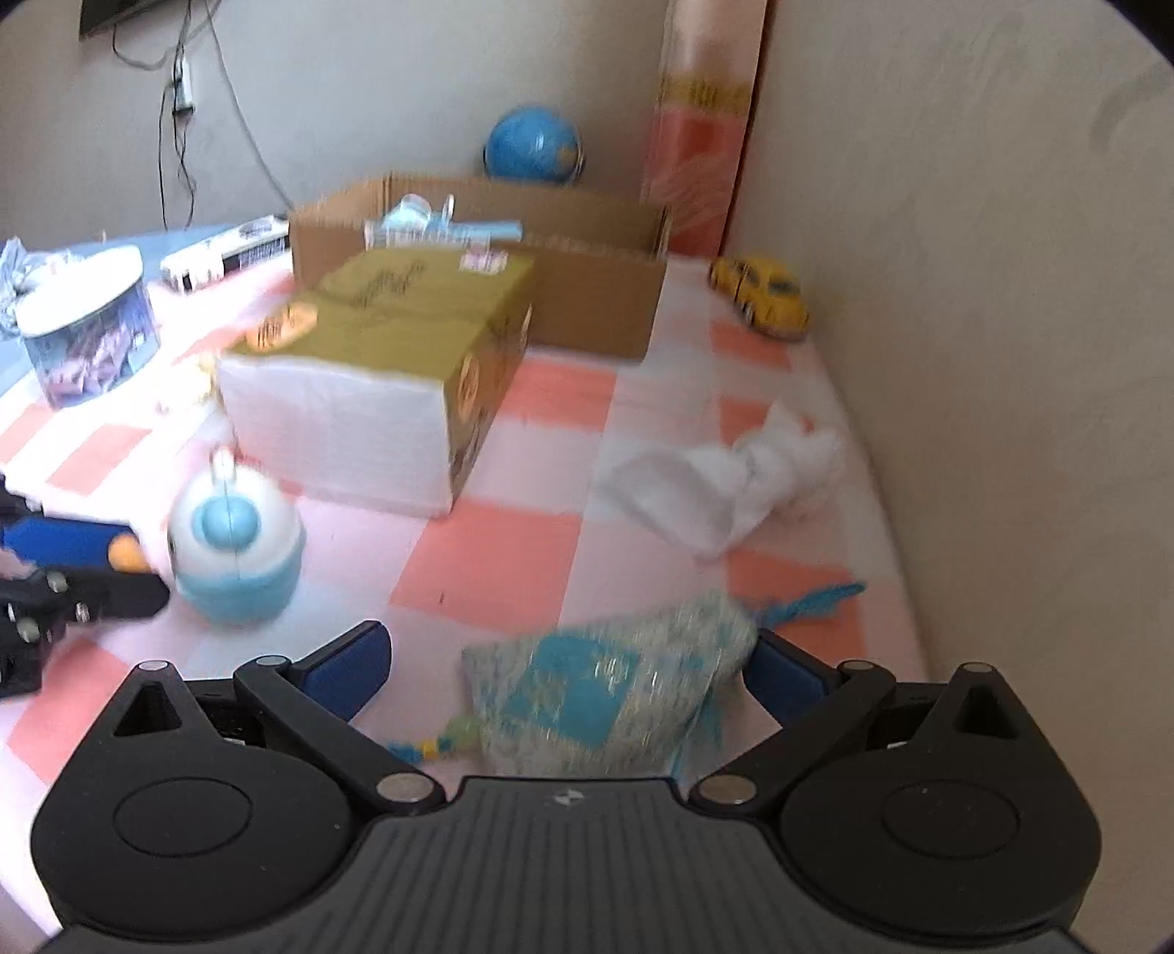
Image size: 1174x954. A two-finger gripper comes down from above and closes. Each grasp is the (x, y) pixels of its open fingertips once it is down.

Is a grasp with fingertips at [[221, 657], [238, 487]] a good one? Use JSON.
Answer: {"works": true}

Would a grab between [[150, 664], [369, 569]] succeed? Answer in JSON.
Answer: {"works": false, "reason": "slips"}

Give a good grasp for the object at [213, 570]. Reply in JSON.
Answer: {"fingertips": [[150, 564], [341, 551]]}

